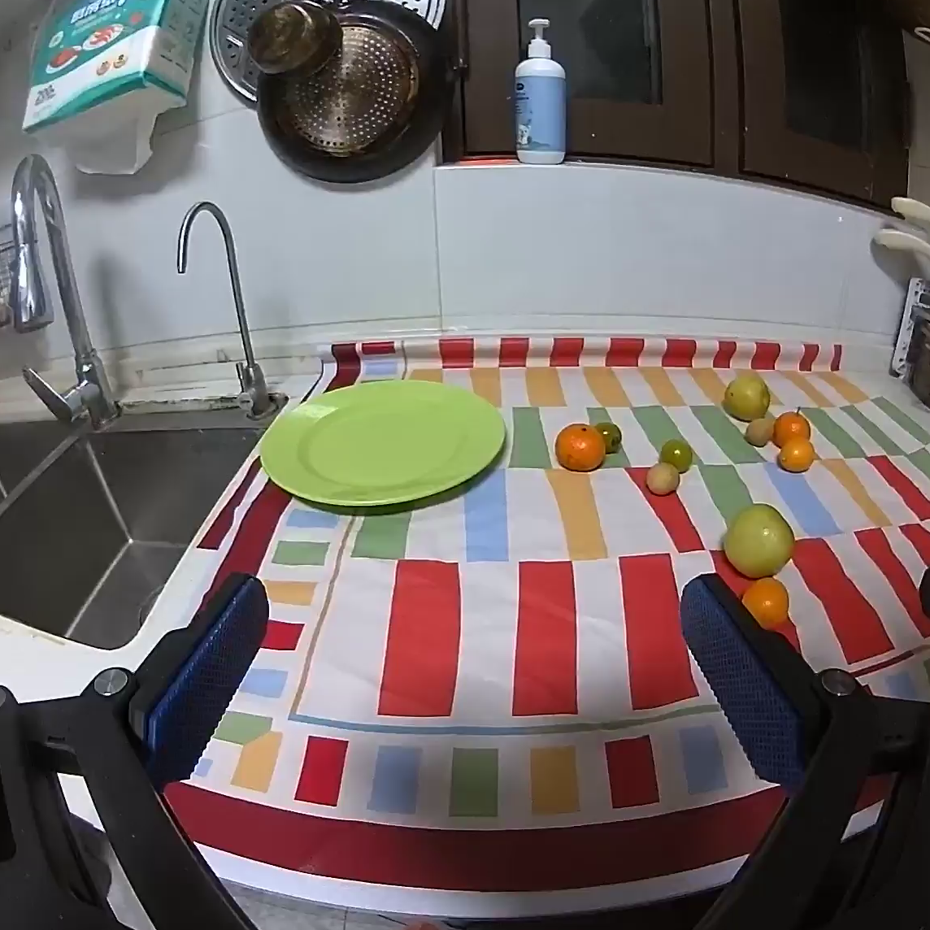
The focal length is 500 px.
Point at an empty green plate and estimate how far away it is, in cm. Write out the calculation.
Position in the image: (381, 444)
Edge pixels: (260, 459), (505, 426)
Size in the image = sqrt((505 - 260)^2 + (459 - 426)^2) = 247 px
Physical size ≈ 22.1 cm
Distance from the camera = focal length * physical size / size in the image = 500 * 22.1 / 247 = 44.7 cm
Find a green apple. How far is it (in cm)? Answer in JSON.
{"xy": [758, 541], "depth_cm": 27.8}
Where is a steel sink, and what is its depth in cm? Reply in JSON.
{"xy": [48, 515], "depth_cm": 47.5}
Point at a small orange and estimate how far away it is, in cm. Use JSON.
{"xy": [767, 601], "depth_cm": 24.6}
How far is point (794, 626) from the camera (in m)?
0.250
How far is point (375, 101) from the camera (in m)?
0.439
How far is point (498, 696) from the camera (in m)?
0.236
